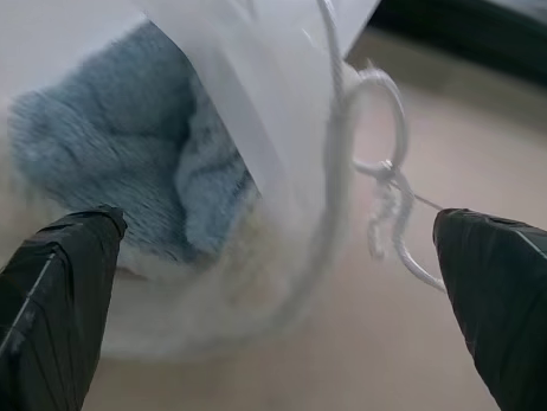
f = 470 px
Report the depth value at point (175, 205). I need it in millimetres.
About 146 millimetres from the camera.
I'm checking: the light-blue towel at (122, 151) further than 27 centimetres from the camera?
No.
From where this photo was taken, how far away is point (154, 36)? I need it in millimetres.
Point (154, 36) sits about 144 millimetres away.
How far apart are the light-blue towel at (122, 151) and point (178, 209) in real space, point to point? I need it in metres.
0.025 metres
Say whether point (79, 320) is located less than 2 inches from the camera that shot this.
No.
